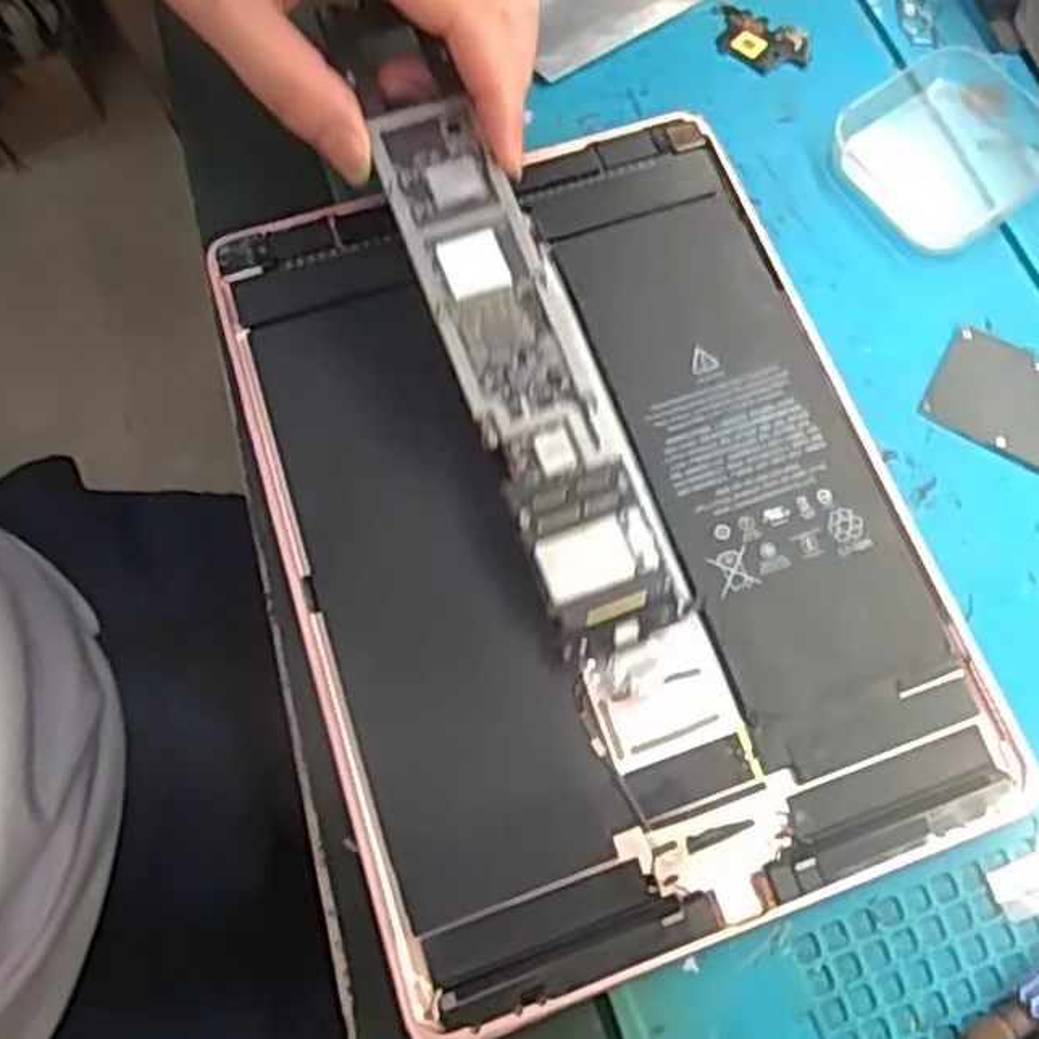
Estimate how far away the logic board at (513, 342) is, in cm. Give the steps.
Opposite edges: (413, 106), (635, 643)
True size ≈ 16.9 cm
Size in the image = √((635 - 413)² + (643 - 106)²) = 581 px
Focal length ≈ 990 px
Distance from the camera = focal length · true size / size in the image = 990 · 16.9 / 581 = 28.8 cm
